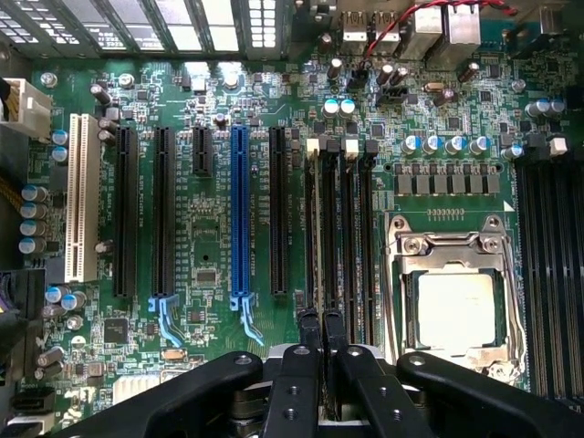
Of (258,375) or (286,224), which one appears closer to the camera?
(258,375)

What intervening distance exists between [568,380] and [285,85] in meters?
0.230

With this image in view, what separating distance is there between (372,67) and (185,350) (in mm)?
190

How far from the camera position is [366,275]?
0.197 metres

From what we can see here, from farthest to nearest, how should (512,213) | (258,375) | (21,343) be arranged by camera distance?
1. (512,213)
2. (21,343)
3. (258,375)

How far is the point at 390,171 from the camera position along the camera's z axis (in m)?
0.205

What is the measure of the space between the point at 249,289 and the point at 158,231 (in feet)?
0.190

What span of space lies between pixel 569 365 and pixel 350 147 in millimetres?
174

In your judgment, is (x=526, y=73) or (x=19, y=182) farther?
(x=526, y=73)

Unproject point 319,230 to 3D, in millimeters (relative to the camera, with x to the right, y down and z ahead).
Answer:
(15, 4, 193)

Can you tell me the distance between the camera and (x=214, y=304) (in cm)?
19.4

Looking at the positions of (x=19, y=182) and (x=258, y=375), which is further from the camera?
(x=19, y=182)

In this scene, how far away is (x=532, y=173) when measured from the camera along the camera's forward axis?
0.677 feet

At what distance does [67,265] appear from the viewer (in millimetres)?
177

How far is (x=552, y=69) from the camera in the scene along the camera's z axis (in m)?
0.216

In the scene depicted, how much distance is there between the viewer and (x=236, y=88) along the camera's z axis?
0.669 feet

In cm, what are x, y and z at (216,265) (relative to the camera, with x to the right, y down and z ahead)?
(-4.1, 2.3, 19.5)

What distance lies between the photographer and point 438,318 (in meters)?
0.192

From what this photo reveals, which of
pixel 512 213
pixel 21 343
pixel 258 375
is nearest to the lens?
pixel 258 375

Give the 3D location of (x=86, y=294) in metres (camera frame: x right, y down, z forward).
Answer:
(-0.109, 0.038, 0.190)

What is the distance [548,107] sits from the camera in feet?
0.682

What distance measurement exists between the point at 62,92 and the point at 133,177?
2.51 inches

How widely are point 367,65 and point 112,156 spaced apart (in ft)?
0.484
